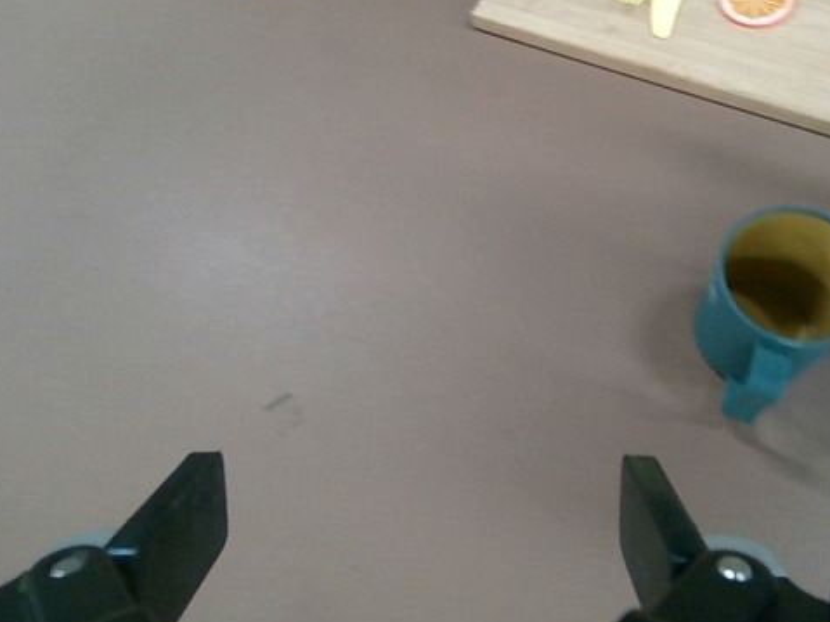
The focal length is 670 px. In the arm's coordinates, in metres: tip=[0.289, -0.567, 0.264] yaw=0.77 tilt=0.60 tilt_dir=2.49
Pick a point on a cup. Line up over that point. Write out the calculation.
Cup: pixel (792, 291)
Spot straight below the gripper: (499, 559)
Offset right in the picture ≈ 0.197 m
Offset up in the picture ≈ 0.150 m
Picture right, in the arm's axes = (cos(yaw), sin(yaw)) = (cos(0.77), sin(0.77)) = (0.718, 0.696)
Picture up, in the arm's axes = (-sin(yaw), cos(yaw)) = (-0.696, 0.718)
Move = offset right · picture right + offset up · picture up = 0.197 · (0.718, 0.696) + 0.150 · (-0.696, 0.718) = (0.037, 0.245) m
New position = tip + move = (0.289, -0.567) + (0.037, 0.245) = (0.326, -0.322) m
Length of the move = √(0.037² + 0.245²) = 0.248 m
Lined up to begin with (within 0.02 m)? 0.248 ≥ 0.02, so no
